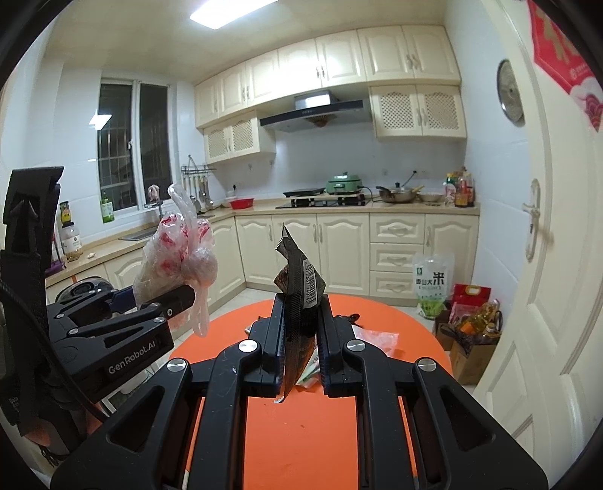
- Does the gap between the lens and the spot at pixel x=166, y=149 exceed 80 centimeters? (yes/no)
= Yes
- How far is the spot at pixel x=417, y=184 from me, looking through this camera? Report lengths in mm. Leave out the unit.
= 1834
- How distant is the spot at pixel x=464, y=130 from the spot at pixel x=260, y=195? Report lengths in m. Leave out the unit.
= 2.110
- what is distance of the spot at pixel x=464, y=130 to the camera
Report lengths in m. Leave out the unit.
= 1.283
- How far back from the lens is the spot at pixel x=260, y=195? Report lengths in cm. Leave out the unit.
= 251.2
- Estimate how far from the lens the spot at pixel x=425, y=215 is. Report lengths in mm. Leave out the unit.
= 1420
